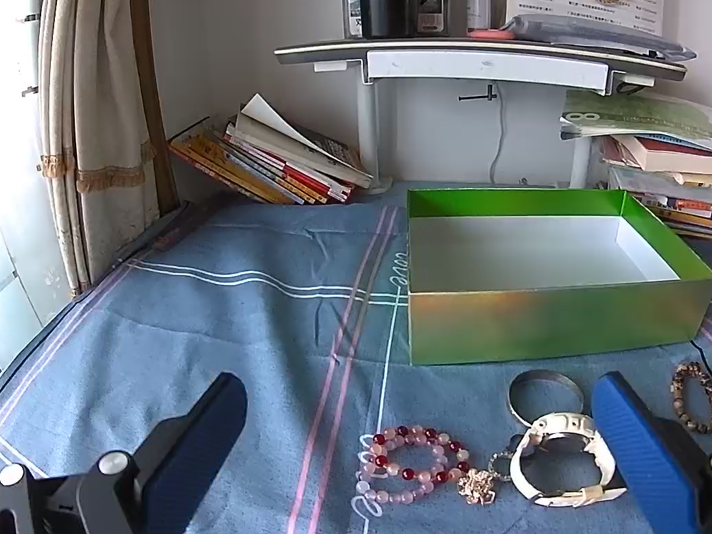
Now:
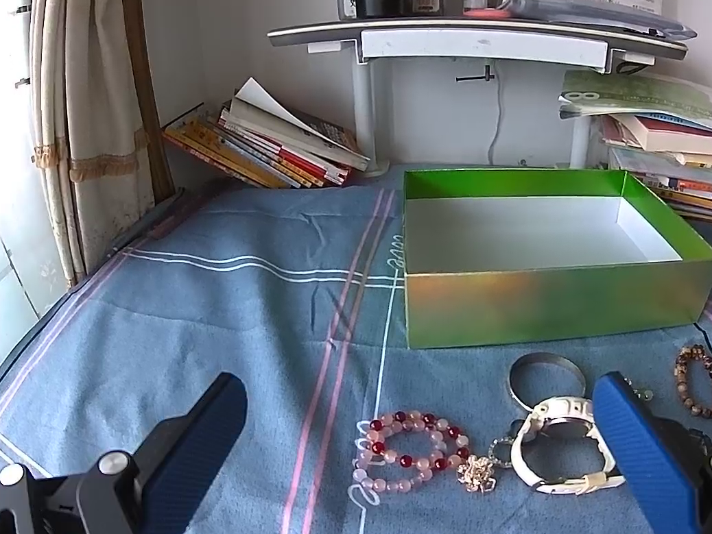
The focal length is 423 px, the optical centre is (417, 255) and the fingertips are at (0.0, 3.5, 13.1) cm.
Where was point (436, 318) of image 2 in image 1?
[439, 334]
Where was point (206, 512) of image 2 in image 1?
[212, 520]
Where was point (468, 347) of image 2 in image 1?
[470, 363]
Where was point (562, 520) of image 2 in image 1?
[560, 531]
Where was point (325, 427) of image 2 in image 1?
[329, 439]
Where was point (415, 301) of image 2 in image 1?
[418, 318]
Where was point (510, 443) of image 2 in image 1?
[509, 457]
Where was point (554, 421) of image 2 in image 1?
[552, 436]
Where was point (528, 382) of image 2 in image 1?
[528, 397]
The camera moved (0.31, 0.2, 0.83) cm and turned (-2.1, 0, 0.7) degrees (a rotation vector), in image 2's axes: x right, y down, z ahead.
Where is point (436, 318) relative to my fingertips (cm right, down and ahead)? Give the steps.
In image 1: (439, 334)
Lens distortion: small
Corrected for the turn = (439, 334) rotated by (2.1, 0, -0.7) degrees = (440, 318)
Shift in x = 440 - 436 = 4 px, too small to triangulate
Depth by eye ≈ 31.4 cm
Right of the camera = (x - centre x) · depth / focal length = (436 - 417) · 31.4 / 423 = 1.4 cm
Down from the camera = (y - centre y) · depth / focal length = (318 - 255) · 31.4 / 423 = 4.7 cm
From the fingertips = (right, down, depth) - fingertips = (1.4, 4.7, 31.4) - (0.0, 3.5, 13.1) = (1.4, 1.2, 18.3) cm
Between the fingers? no
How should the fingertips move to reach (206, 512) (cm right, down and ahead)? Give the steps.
In image 1: (212, 520)
Lens distortion: large, but it has little effect on this depth
Corrected for the turn = (212, 520) rotated by (2.1, 0, -0.7) degrees = (220, 501)
Shift in x = 220 - 206 = 14 px
Pixels from centre = 220 - 417 = -197 px
Depth = (focal length · move right - pixels from centre · move ahead) / shift = (423 · 0.31 - (-197) · 0.83) / 14 = (131.13 - (-163.51)) / 14 = 294.64 / 14 = 21.0 cm
Right of the camera ≈ -13.6 cm
Down from the camera ≈ 16.6 cm
From the fingertips = (right, down, depth) - fingertips = (-13.6, 16.6, 21.0) - (0.0, 3.5, 13.1) = (-13.6, 13.1, 7.9) cm
Between the fingers? no
